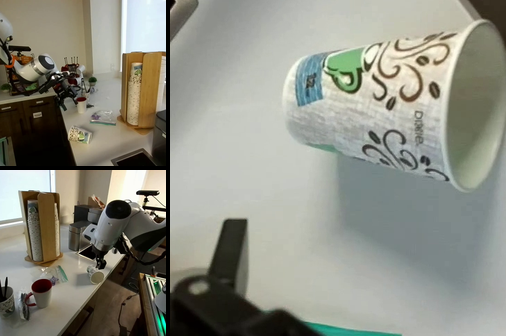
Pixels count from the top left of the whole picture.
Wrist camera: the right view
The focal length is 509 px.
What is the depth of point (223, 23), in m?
0.404
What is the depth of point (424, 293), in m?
0.354
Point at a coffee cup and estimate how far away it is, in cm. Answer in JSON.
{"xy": [386, 103], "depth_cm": 25.8}
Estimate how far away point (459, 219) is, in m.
0.331
